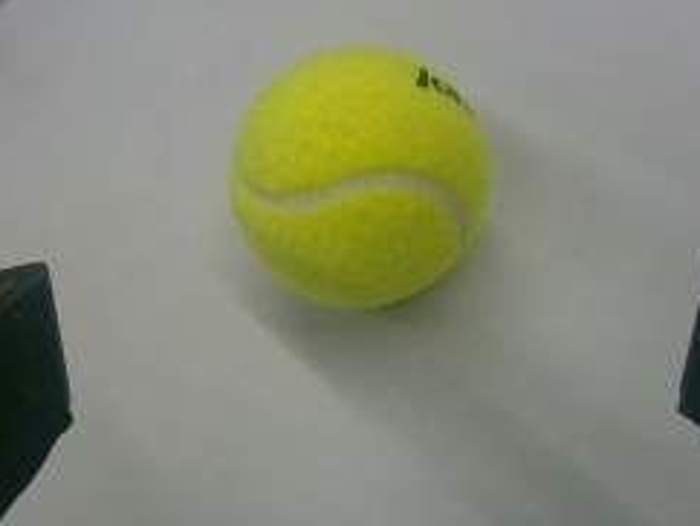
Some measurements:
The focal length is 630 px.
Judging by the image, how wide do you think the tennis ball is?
5.9 centimeters
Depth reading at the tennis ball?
13.2 centimeters
